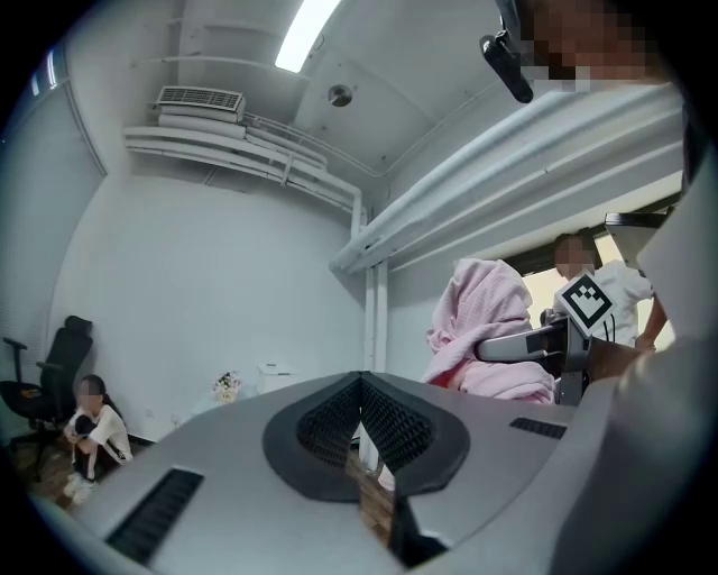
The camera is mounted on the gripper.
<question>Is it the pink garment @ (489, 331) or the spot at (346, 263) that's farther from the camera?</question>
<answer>The spot at (346, 263).</answer>
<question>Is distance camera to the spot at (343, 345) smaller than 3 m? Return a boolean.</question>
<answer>True</answer>
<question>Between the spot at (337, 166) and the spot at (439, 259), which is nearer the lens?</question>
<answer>The spot at (439, 259).</answer>
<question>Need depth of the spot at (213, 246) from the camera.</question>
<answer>About 1.23 m.</answer>
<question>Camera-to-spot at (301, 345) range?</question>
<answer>About 1.47 m.</answer>
